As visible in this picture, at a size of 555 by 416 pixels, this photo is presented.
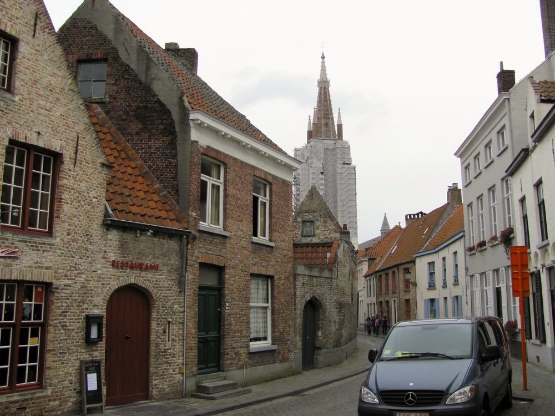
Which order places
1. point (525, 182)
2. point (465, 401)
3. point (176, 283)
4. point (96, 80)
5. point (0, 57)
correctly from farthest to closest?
1. point (525, 182)
2. point (96, 80)
3. point (176, 283)
4. point (0, 57)
5. point (465, 401)

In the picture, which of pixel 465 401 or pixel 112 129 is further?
pixel 112 129

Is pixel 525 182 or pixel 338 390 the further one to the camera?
pixel 525 182

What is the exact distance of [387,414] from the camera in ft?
25.3

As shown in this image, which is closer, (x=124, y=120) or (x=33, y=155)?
(x=33, y=155)

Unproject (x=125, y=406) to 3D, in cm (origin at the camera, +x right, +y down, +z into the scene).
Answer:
(-302, 394, 1134)

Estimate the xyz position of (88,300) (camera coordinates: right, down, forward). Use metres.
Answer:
(-3.61, 1.76, 10.93)

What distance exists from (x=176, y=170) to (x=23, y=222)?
4.68m

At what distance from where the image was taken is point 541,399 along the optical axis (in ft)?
38.7

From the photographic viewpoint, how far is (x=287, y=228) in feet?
60.5

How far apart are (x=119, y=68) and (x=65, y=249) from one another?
634 centimetres

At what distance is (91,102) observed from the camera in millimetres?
15172

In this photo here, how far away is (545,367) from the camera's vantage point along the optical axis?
1784 centimetres

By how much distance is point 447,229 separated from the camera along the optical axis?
3609 centimetres

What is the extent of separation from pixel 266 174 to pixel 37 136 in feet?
26.6

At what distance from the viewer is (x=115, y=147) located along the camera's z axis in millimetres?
13656

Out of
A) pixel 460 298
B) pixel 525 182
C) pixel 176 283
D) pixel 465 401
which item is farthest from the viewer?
pixel 460 298

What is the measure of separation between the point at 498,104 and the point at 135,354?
1655 cm

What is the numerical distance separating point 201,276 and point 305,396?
390 cm

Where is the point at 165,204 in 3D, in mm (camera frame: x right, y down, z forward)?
(-2665, -86, 13641)

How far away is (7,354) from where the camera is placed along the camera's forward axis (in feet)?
31.3

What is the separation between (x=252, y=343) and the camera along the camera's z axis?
16219mm

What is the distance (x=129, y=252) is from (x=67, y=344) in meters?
2.27
